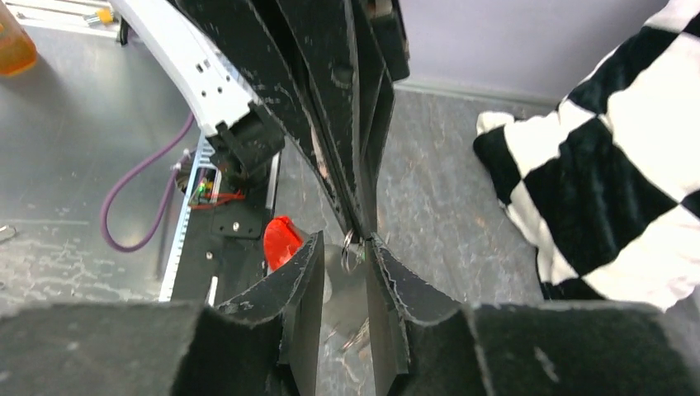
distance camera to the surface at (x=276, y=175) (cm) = 56.2
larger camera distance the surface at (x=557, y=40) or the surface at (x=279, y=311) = surface at (x=557, y=40)
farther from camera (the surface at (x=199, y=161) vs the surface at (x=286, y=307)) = surface at (x=199, y=161)
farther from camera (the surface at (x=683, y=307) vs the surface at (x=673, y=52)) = surface at (x=683, y=307)
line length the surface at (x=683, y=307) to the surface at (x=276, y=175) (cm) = 69.8
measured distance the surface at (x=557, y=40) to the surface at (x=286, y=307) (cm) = 79.7
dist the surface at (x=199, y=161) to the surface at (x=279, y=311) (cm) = 53.0
